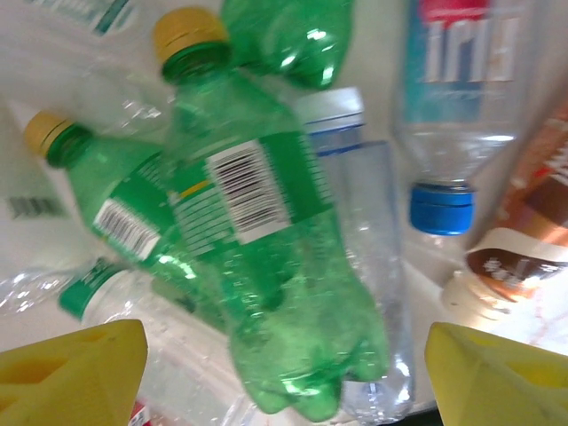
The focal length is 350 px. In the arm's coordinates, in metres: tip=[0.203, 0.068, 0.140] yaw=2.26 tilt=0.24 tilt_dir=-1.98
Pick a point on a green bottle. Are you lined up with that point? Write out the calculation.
Green bottle: at (266, 257)
Spot straight below the gripper: (295, 292)
Error right in the image ~ -0.010 m
Error up in the image ~ 0.012 m
Image right, in the arm's axes = (cos(yaw), sin(yaw)) = (cos(2.26), sin(2.26)) = (-0.636, 0.772)
Image up, in the arm's axes = (-sin(yaw), cos(yaw)) = (-0.772, -0.636)
Move = error right * image right + error up * image up = -0.010 * (-0.636, 0.772) + 0.012 * (-0.772, -0.636) = (-0.003, -0.015) m
New position = tip + move = (0.203, 0.068) + (-0.003, -0.015) = (0.200, 0.053) m
Length of the move = sqrt((-0.003)**2 + (-0.015)**2) = 0.015 m
Lined up (within 0.02 m)? 0.015 < 0.02, so yes
